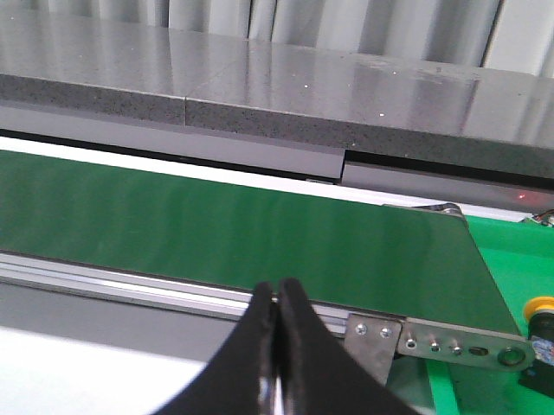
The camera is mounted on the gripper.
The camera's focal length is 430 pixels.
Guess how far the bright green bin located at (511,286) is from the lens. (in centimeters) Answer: The camera is 42.7cm from the bright green bin located at (511,286).
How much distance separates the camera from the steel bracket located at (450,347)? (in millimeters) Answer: It's 270mm away.
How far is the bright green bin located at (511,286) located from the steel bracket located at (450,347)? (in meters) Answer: Just about 0.201m.
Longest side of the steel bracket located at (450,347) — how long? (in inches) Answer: It's about 3.3in long.
